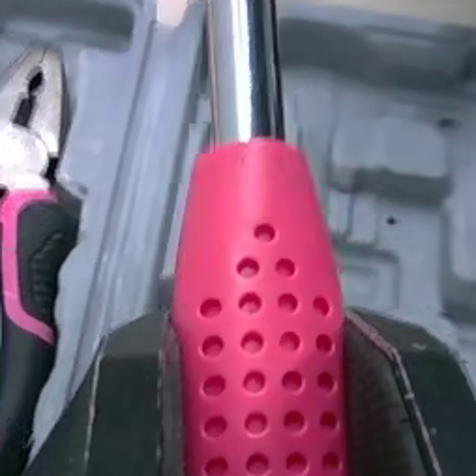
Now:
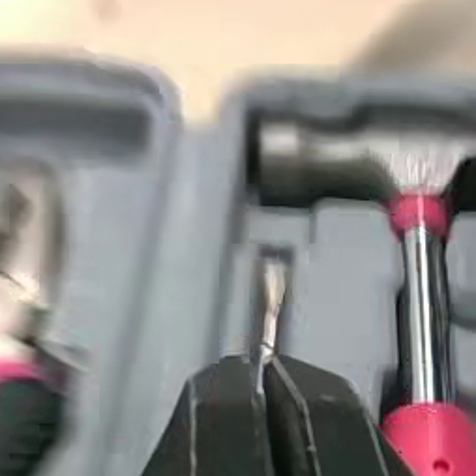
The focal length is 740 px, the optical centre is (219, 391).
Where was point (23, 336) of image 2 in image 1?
[43, 174]
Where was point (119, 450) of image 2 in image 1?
[110, 252]
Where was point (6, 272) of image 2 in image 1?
[30, 128]
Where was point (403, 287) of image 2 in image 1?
hidden
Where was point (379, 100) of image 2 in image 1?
[300, 19]
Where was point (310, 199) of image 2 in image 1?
hidden
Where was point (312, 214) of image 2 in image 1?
hidden
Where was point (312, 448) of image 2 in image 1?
on the gripper
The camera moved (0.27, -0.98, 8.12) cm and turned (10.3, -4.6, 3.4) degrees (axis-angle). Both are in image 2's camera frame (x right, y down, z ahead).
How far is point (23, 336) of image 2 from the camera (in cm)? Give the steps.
Same point in image 1: (43, 174)
Lens distortion: small
With the camera's turn undone = (43, 174) rotated by (-10.3, 4.6, -3.4) degrees = (102, 323)
Disparity in x = 102 - 23 = 79 px
Pixels from centre = 102 - 219 = -117 px
Depth = (focal length * move right - pixels from centre * move ahead) / disparity = (740 * 0.27 - (-117) * 8.12) / 79 = (199.8 - (-950.04)) / 79 = 1149.84 / 79 = 14.6 cm
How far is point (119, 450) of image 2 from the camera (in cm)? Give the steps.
Same point in image 1: (110, 252)
Lens distortion: small
With the camera's turn undone = (110, 252) rotated by (-10.3, 4.6, -3.4) degrees = (168, 392)
Disparity in y = 392 - 450 = -58 px
Pixels from centre = 392 - 391 = 1 px
Depth = (focal length * move down - pixels from centre * move ahead) / disparity = (740 * (-0.98) - 1 * 8.12) / (-58) = (-725.2 - 8.12) / (-58) = -733.32 / (-58) = 12.6 cm
